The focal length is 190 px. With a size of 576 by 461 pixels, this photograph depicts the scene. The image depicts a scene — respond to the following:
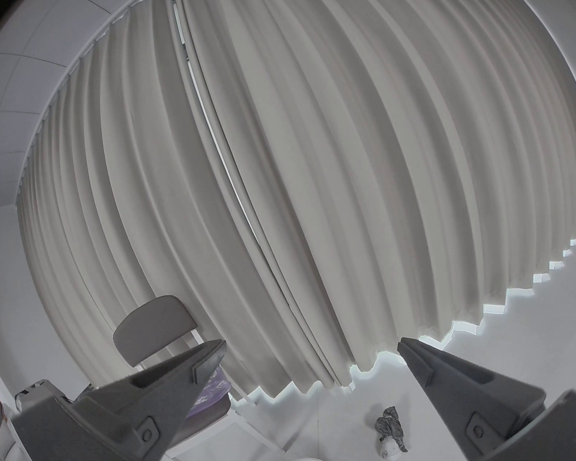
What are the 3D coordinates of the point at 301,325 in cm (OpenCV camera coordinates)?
(5.0, 38.3, 69.9)

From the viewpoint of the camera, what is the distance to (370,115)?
58.1 centimetres

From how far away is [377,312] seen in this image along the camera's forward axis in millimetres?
719

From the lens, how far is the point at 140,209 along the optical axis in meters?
0.80

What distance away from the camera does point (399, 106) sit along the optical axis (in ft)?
1.77

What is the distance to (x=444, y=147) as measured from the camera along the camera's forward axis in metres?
0.54

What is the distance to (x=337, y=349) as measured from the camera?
28.18 inches

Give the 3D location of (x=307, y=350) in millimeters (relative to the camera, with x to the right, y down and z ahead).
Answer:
(75, 520, 718)

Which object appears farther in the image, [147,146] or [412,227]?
[147,146]

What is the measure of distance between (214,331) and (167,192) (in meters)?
0.72

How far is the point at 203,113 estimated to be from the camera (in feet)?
2.09

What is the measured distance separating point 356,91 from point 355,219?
1.572 feet

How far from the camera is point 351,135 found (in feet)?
1.86

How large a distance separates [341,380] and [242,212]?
885 millimetres

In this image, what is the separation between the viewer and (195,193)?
2.265 feet

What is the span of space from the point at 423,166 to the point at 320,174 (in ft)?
1.24

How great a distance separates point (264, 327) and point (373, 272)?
51.8 centimetres

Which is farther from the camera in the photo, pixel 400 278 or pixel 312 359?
pixel 312 359

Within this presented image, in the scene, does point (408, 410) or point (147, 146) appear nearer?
point (408, 410)

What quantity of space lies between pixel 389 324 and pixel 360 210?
0.54m

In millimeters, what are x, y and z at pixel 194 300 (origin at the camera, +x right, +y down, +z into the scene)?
(-484, 345, 877)
